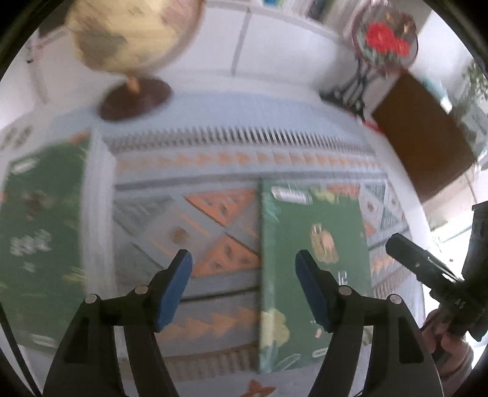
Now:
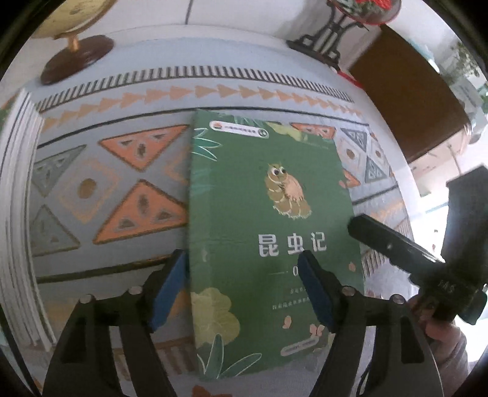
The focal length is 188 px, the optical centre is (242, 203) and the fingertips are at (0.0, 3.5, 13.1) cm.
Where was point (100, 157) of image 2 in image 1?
[188, 211]
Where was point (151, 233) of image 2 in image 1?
[235, 273]
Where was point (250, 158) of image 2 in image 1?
[300, 220]
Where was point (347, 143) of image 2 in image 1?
[368, 199]
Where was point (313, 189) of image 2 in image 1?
[341, 240]
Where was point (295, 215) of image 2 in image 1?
[328, 261]
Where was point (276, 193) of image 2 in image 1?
[317, 244]
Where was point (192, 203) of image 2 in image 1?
[264, 253]
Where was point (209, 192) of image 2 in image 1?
[274, 245]
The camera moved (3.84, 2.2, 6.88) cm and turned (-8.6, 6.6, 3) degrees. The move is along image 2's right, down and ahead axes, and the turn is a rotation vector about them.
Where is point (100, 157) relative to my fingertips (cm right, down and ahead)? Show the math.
Match in image 1: (188, 211)
Lens distortion: too large to triangulate
Depth by eye ~ 12.1 cm
Right of the camera ~ -11.9 cm
Down from the camera ~ -3.8 cm
Offset = (right, down, depth) - fingertips = (-11.9, -3.8, 12.1) - (0.0, 3.5, 13.1) = (-11.9, -7.3, -1.0) cm
Between the fingers? no
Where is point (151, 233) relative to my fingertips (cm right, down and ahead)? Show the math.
Match in image 1: (235, 273)
Lens distortion: too large to triangulate
Depth by eye ~ 12.0 cm
Right of the camera ~ -6.4 cm
Down from the camera ~ 2.1 cm
Offset = (right, down, depth) - fingertips = (-6.4, 2.1, 12.0) - (0.0, 3.5, 13.1) = (-6.4, -1.4, -1.1) cm
Between the fingers? no
